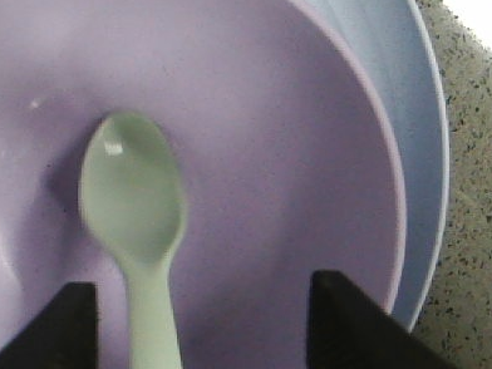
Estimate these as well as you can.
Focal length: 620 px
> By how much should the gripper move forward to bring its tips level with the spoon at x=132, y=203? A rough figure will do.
Roughly 5 cm
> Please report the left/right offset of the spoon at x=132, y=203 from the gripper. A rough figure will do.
Left: 2 cm
